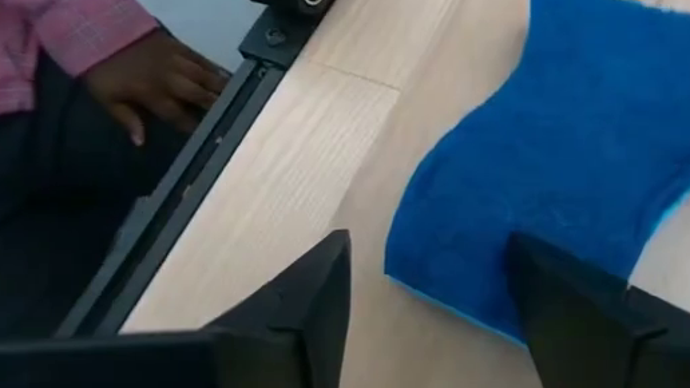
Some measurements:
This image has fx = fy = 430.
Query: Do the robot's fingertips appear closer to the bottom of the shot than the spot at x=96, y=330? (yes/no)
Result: No.
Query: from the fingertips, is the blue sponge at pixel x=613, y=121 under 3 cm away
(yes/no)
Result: No.
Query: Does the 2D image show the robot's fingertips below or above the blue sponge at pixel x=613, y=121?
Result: Below.
